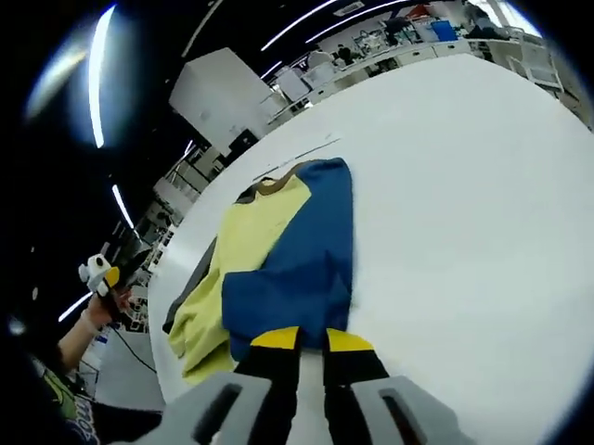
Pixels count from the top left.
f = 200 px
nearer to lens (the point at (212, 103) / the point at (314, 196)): point at (314, 196)
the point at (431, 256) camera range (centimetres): 10.8
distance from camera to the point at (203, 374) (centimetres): 13.6
